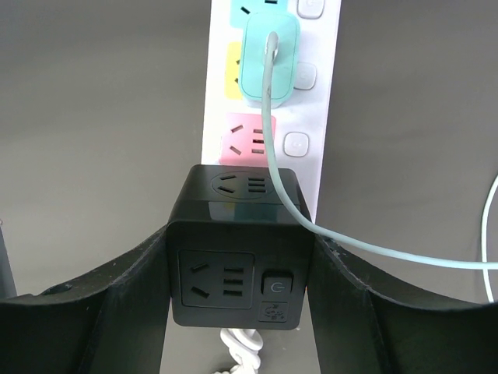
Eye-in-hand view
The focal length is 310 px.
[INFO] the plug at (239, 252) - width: 6 centimetres
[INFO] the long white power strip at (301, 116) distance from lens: 19 centimetres
